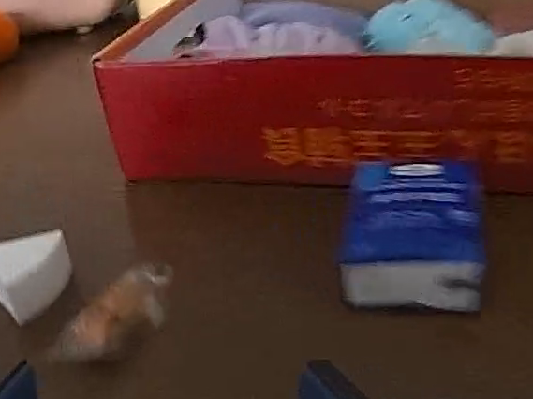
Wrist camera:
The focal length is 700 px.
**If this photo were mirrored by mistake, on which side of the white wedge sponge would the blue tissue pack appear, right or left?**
Left.

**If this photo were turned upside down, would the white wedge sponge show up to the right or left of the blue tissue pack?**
Right.

